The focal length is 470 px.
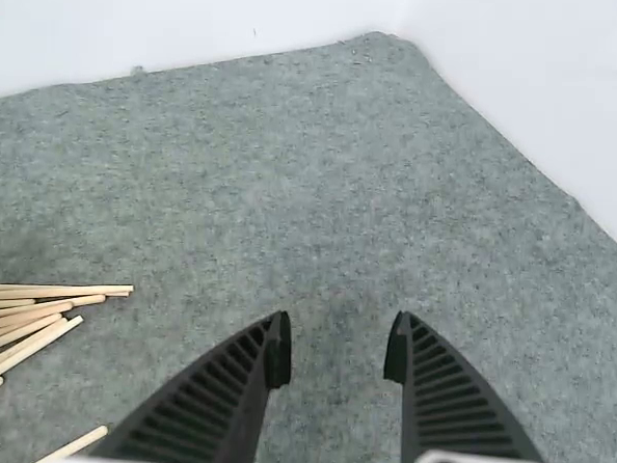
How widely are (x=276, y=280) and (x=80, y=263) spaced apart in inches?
5.16

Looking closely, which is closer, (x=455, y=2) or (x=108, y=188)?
(x=108, y=188)

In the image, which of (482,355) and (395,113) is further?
(395,113)

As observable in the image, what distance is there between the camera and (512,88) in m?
0.482

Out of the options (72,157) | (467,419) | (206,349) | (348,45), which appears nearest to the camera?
(467,419)

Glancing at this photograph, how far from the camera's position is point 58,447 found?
0.833 ft

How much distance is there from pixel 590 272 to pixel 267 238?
0.247 m

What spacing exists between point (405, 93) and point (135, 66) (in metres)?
0.264

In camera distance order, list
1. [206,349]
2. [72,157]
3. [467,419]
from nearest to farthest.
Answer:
[467,419] → [206,349] → [72,157]

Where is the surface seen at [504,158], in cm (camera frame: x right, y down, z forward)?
(17.4, -6.5, 42.1)

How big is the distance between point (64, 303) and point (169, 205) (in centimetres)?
9.8

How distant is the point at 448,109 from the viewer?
1.477ft

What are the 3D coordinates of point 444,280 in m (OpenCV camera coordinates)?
(0.098, 0.036, 0.342)

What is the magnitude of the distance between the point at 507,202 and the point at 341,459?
0.803 ft

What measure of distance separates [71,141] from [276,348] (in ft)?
1.075

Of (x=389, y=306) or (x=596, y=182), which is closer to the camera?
(x=389, y=306)

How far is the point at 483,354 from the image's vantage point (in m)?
0.313

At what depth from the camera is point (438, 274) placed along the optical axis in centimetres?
34.4

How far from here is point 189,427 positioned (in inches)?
3.42

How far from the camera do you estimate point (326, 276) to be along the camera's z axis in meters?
0.333

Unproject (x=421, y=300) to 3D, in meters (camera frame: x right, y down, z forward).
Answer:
(0.079, 0.048, 0.331)

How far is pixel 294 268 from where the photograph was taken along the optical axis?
33.4 centimetres

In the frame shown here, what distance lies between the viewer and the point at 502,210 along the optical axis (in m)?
0.387
